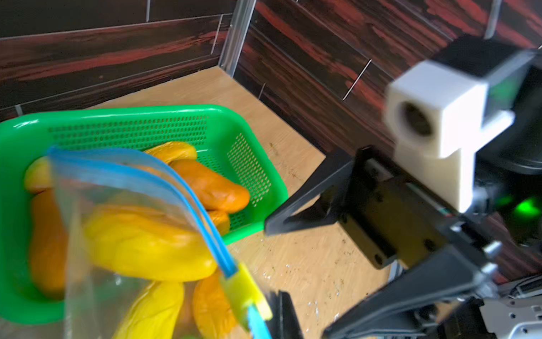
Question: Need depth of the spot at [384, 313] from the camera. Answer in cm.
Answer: 12.1 cm.

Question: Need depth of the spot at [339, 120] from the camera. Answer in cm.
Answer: 66.9 cm.

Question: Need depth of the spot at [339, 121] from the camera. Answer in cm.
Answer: 67.2 cm.

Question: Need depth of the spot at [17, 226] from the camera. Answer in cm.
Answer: 27.6 cm.

